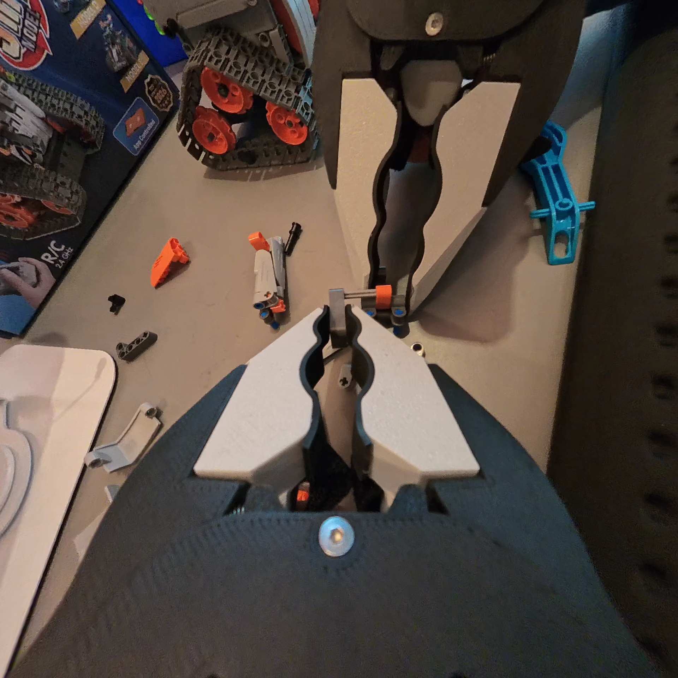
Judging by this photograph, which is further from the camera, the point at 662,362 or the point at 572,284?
the point at 572,284

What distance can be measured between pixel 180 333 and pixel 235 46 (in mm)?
202

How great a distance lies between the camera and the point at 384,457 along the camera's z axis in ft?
0.220

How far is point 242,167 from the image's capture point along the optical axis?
26.0cm

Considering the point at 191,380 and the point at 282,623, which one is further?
the point at 191,380

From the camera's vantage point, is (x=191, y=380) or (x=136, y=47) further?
(x=136, y=47)

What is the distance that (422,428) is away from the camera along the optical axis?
73 millimetres

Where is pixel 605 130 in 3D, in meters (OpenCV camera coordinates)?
(0.151, -0.118, 0.161)

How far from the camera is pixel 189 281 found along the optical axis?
0.771 feet

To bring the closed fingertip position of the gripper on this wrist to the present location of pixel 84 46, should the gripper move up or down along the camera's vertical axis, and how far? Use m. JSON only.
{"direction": "up", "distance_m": 0.246}

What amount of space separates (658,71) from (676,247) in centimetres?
11.0

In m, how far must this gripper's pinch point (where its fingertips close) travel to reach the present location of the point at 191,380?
0.125

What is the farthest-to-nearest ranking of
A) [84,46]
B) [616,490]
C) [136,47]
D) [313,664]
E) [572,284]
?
[136,47] > [84,46] > [572,284] > [616,490] > [313,664]

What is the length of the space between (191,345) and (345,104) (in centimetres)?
17.9

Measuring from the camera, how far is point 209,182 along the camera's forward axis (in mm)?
271

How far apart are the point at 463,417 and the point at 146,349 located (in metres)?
0.238

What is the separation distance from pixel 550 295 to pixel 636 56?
0.148 meters

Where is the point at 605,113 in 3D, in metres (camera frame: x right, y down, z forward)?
(0.155, -0.131, 0.165)

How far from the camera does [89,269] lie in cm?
28.3

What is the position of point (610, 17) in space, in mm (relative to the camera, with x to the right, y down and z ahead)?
(186, -220, 194)

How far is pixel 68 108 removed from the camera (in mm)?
258

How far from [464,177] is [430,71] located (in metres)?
0.047

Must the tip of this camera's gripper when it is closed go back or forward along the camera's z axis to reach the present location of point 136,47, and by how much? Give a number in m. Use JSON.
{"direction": "forward", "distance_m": 0.134}

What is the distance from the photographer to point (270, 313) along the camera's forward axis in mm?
183

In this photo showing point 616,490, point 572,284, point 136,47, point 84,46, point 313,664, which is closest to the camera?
point 313,664

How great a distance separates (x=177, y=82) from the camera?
35.9cm

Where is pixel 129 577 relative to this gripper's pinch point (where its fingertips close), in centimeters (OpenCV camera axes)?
(-3.3, 5.3, -10.7)
